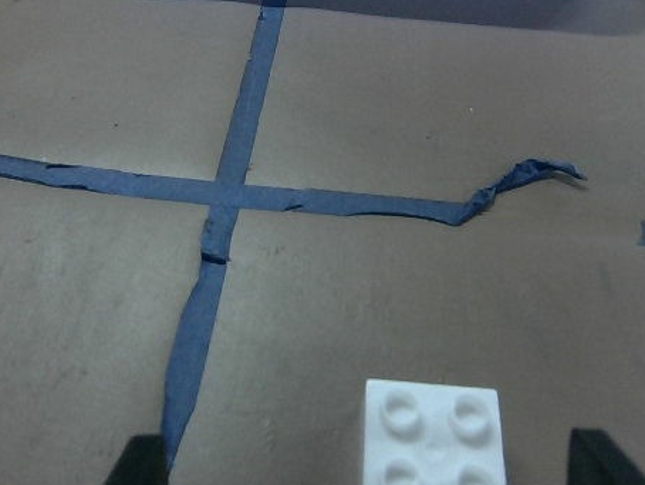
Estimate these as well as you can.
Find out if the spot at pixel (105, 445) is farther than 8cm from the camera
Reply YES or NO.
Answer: YES
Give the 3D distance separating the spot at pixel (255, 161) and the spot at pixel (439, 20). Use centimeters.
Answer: 10.9cm
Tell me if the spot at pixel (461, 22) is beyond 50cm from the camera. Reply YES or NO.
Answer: NO
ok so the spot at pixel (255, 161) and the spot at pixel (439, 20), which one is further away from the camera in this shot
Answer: the spot at pixel (439, 20)
